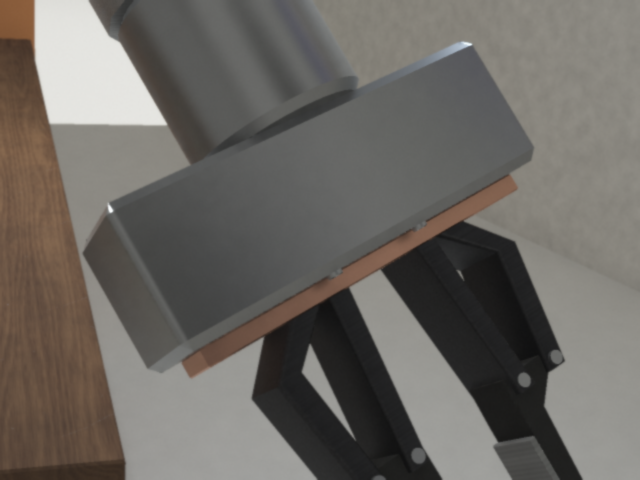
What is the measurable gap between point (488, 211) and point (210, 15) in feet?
14.04

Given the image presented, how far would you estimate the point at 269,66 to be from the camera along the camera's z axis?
0.29 meters

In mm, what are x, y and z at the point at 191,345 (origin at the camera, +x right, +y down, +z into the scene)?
(-34, 28, 263)

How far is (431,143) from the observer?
12.19 inches

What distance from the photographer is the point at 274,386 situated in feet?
0.92

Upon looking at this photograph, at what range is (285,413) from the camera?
28.4 cm

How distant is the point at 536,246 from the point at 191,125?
4045 millimetres

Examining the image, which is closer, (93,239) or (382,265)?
(93,239)

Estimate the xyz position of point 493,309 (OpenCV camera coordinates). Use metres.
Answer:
(0.058, 0.023, 0.328)

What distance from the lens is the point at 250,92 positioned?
0.934 ft

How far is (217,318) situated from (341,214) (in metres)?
0.05

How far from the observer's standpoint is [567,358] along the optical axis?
10.448 feet

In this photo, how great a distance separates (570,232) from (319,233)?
3933 mm

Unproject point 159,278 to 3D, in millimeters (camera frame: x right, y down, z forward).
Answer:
(-43, 10, 263)

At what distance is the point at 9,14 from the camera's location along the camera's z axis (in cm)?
240.4

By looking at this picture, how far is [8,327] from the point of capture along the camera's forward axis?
0.92 m

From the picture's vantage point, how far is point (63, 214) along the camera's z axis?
1227 millimetres

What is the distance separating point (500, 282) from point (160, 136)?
17.216ft

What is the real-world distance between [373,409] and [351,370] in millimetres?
13

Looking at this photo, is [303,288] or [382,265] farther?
[382,265]
